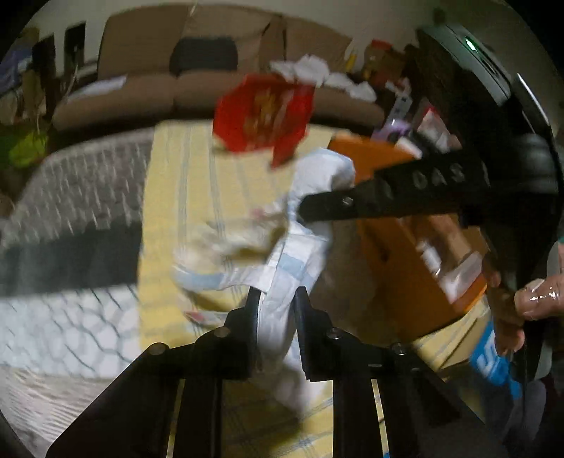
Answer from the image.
When the yellow checked desk at (183, 197) and the spot at (295, 55) are compared by distance to the camera, the closer is the yellow checked desk at (183, 197).
The camera is separated from the spot at (190, 120) by 789 mm.
From where the picture was taken, the white bag at (300, 247) is about 142 mm away.
In this image, the depth of the spot at (359, 233) is roughly 276 mm.
Straight-line distance, the white bag at (300, 247) to the yellow checked desk at (183, 197): 206 mm.
The camera is separated from the spot at (258, 204) by 301 mm.
The distance from the camera to the spot at (221, 52) is 857 mm.
The range from the camera to the spot at (206, 82) is 750 mm.
